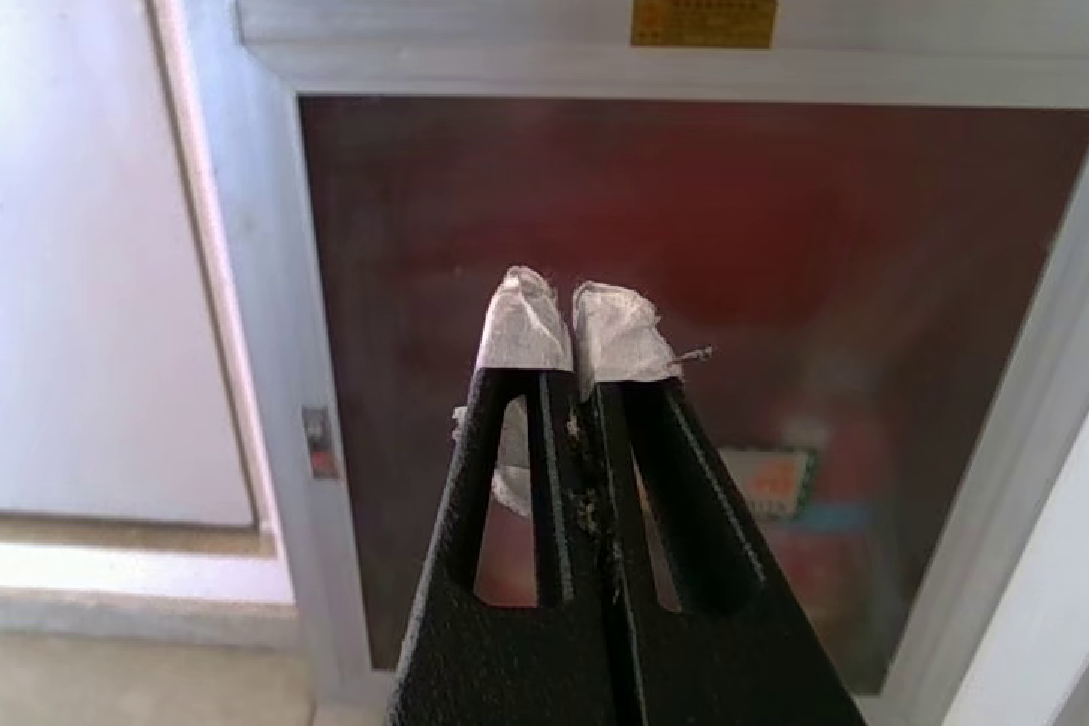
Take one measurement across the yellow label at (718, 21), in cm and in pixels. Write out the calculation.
True size ≈ 9.3 cm
Edge pixels: (631, 20), (774, 22)
Apparent size = sqrt((774 - 631)^2 + (22 - 20)^2) = 143 px
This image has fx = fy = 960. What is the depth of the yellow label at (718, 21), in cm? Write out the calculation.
Depth = focal length * true size / apparent size = 960 * 9.3 / 143 = 62.4 cm
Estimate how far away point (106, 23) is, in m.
0.894
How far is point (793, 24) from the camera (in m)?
0.623
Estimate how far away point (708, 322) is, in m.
0.767
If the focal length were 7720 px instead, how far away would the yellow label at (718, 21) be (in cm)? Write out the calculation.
Depth = focal length * true size / apparent size = 7720 * 9.3 / 143 = 502.1 cm
